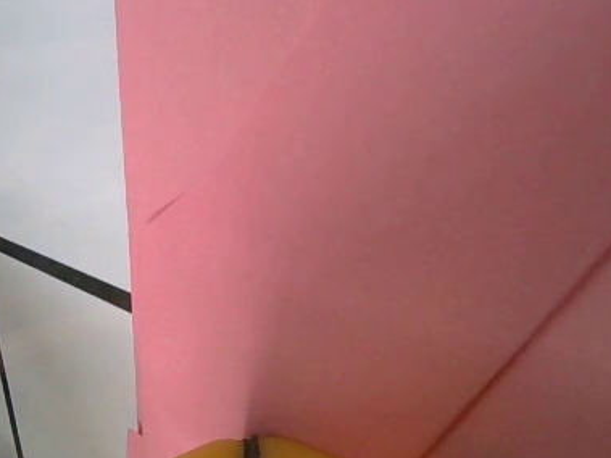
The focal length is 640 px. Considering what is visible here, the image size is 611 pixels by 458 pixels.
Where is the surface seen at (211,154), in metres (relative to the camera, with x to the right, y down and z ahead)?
(-0.012, -0.010, 0.083)

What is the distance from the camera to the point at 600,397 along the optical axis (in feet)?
0.194

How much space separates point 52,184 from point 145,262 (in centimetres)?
2.7

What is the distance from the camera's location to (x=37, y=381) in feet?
0.466

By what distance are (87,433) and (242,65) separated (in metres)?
0.094

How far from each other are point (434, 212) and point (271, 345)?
32mm

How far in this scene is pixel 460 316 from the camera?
6.6 cm

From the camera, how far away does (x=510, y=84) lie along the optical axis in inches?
2.20

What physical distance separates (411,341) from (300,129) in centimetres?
2.6

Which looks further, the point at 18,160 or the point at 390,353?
the point at 18,160

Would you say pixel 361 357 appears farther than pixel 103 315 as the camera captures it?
No

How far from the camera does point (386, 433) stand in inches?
3.03

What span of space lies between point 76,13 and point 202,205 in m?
0.036

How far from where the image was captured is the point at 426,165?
63 millimetres

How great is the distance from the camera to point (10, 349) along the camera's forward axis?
148 mm

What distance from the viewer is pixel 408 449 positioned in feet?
0.248

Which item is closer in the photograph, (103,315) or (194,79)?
(194,79)

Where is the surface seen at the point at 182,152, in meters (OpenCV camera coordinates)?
(-0.017, -0.010, 0.086)

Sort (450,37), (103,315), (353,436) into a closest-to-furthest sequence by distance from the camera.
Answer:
(450,37), (353,436), (103,315)

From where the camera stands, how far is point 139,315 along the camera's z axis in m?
0.105

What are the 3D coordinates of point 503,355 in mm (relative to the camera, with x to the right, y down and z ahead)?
(19, 12, 64)

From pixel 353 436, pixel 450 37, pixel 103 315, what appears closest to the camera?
pixel 450 37
